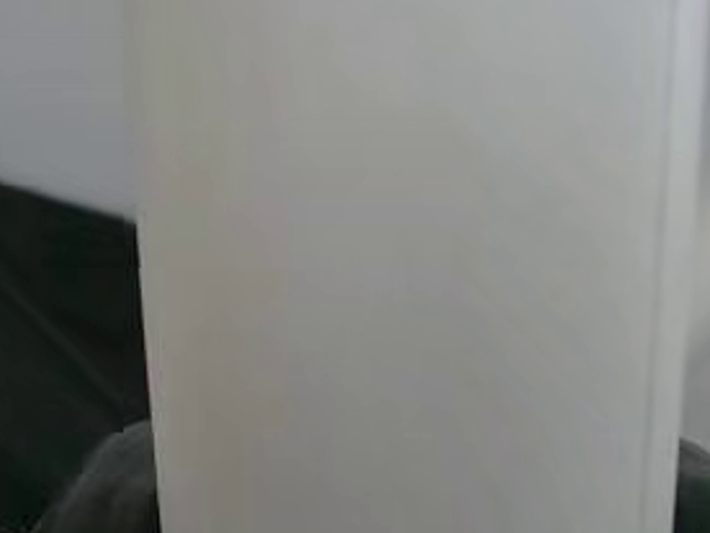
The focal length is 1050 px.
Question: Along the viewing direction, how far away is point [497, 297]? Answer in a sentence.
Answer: The camera is separated from point [497, 297] by 2.2 inches.

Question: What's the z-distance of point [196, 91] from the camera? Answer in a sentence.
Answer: The camera is separated from point [196, 91] by 2.3 inches.

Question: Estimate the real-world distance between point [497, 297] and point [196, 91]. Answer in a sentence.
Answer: The direct distance between point [497, 297] and point [196, 91] works out to 0.8 inches.

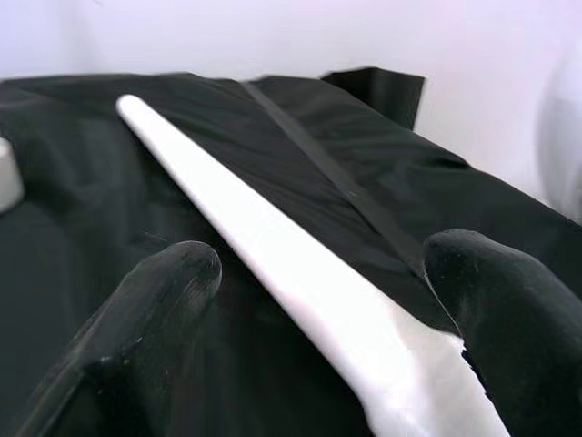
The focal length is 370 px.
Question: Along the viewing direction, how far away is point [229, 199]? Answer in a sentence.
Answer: The camera is separated from point [229, 199] by 8.2 inches.

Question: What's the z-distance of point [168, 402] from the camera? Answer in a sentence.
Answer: The camera is separated from point [168, 402] by 2.7 inches.

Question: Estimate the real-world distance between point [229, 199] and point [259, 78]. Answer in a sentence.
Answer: The direct distance between point [229, 199] and point [259, 78] works out to 13.4 inches.

